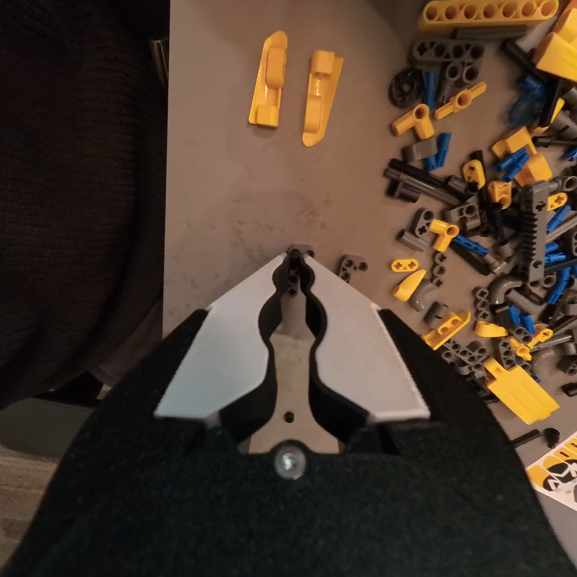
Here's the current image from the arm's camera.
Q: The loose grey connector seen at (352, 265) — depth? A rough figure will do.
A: 163 millimetres
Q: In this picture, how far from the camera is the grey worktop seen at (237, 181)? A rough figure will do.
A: 155 millimetres
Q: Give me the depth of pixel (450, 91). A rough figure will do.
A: 132 millimetres
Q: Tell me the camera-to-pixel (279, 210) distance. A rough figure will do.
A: 160 millimetres
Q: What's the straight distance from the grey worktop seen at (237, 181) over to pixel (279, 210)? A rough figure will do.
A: 27 millimetres
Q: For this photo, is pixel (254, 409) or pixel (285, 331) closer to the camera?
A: pixel (254, 409)
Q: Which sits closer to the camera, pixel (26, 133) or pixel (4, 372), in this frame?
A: pixel (26, 133)
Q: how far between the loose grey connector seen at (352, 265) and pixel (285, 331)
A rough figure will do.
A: 64 millimetres
